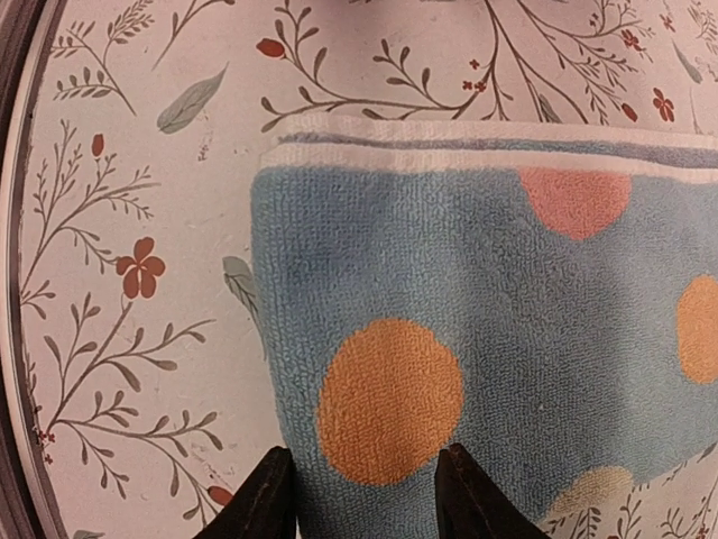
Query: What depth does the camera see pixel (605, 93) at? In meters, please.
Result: I'd say 0.126 meters.
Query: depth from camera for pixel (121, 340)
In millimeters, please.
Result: Close to 106 millimeters.
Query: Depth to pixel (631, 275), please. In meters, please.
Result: That's 0.107 meters.
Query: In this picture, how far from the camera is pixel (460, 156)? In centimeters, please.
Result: Roughly 10.3 centimeters.
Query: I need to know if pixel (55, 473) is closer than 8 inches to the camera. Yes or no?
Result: Yes.
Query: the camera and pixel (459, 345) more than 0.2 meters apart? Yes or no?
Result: No.
